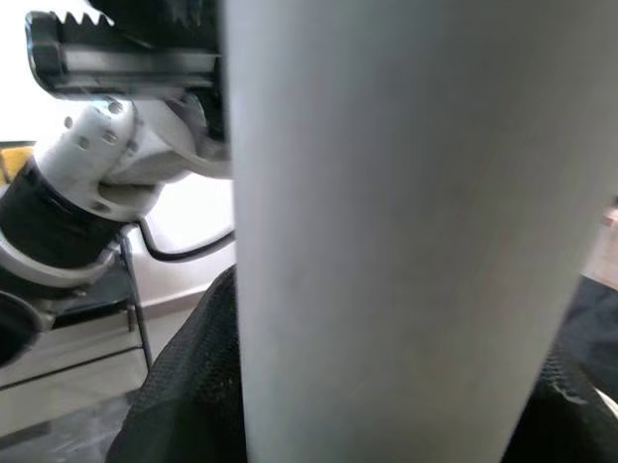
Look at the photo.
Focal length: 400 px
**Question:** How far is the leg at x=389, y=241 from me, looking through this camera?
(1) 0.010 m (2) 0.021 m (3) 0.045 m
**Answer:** (3)

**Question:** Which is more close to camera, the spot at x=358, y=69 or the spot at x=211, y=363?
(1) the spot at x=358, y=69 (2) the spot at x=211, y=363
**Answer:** (1)

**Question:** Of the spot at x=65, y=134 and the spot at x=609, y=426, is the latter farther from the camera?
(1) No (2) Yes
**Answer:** (1)

